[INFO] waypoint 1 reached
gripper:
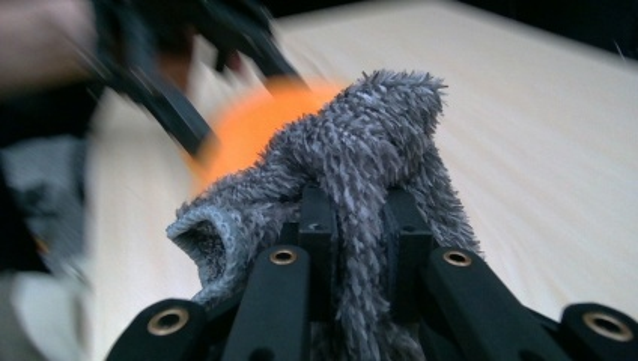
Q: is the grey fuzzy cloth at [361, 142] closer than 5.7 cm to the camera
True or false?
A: False.
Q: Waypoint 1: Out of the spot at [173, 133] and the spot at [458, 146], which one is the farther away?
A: The spot at [458, 146].
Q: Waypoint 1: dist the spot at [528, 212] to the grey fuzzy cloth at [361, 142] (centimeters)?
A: About 20.7 cm.
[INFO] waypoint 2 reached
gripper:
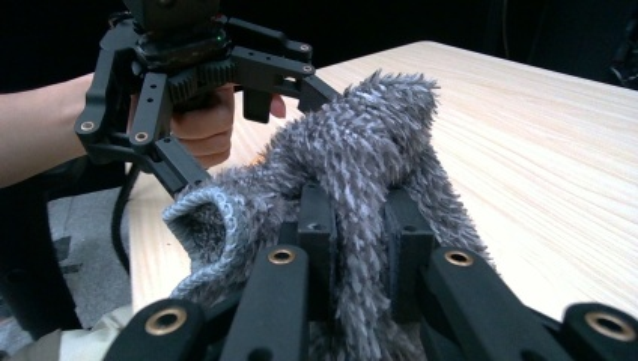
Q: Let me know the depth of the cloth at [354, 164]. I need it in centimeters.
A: About 8.6 cm.
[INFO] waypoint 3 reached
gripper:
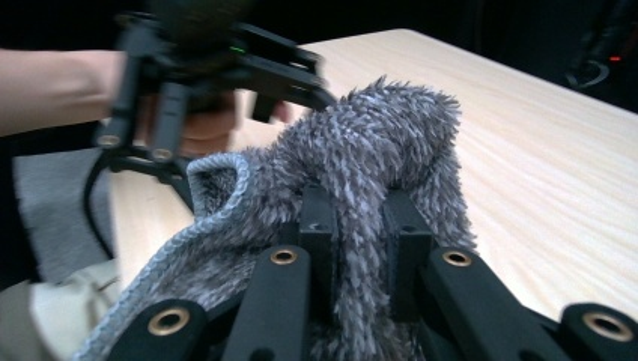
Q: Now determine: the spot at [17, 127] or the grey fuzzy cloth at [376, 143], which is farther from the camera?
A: The spot at [17, 127].
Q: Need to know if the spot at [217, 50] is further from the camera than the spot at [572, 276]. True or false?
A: False.
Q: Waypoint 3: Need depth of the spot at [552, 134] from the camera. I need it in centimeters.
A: About 38.1 cm.
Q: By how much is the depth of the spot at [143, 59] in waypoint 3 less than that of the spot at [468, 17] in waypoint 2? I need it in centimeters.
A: 112.1 cm.
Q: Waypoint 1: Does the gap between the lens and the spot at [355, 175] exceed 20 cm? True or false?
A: False.
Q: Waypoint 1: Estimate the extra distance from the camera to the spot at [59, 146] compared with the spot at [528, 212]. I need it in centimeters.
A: About 129.6 cm.
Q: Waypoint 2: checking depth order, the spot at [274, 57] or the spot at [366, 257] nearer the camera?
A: The spot at [366, 257].
